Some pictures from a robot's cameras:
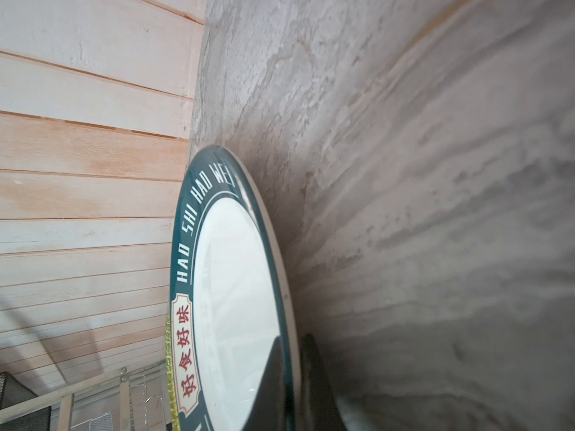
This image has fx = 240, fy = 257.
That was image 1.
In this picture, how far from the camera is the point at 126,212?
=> About 0.351 m from the camera.
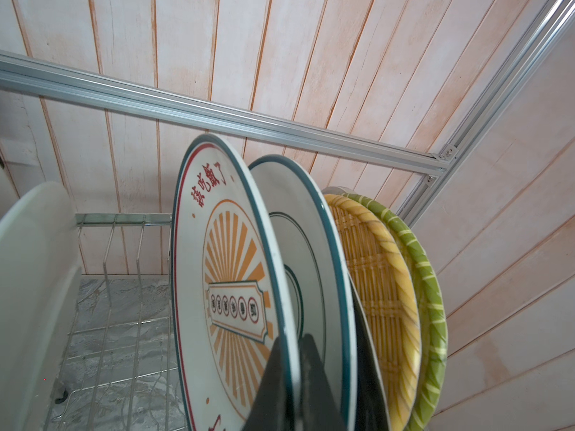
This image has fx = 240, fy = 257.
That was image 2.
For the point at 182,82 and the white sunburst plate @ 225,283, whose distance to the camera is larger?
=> The point at 182,82, it's more distant.
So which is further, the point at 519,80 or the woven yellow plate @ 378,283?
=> The point at 519,80 is deeper.
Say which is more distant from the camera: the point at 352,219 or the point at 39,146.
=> The point at 39,146 is more distant.
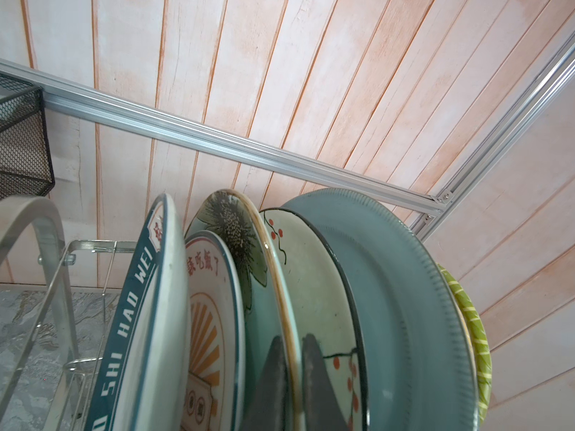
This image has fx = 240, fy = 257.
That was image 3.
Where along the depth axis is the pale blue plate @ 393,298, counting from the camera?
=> Around 0.132 m.
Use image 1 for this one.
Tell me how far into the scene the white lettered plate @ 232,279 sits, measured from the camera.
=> Estimated at 0.155 m.
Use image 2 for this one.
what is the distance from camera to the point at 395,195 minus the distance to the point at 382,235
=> The point at 395,195 is 0.419 m farther back.
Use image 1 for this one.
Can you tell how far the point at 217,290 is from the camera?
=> It's 0.179 m away.
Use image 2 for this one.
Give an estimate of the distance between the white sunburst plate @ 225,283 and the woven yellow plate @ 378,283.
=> My estimate is 0.099 m.
